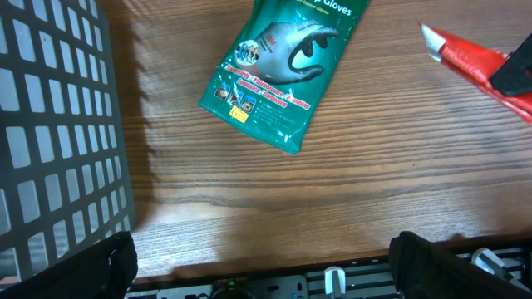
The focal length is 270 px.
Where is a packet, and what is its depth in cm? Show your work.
Location: (283, 75)
Edge pixels: (238, 34), (330, 78)
Apparent span = √((330 − 238)² + (78 − 34)²) = 102 px
Actual span ≈ 12.6 cm
Distance from the camera = focal length × actual span ÷ apparent span = 270 × 12.6 ÷ 102 = 33.4 cm
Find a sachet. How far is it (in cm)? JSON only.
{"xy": [477, 61], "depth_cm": 16.6}
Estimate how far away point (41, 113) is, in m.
0.194
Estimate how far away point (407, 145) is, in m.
0.362
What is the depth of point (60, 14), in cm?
22.6
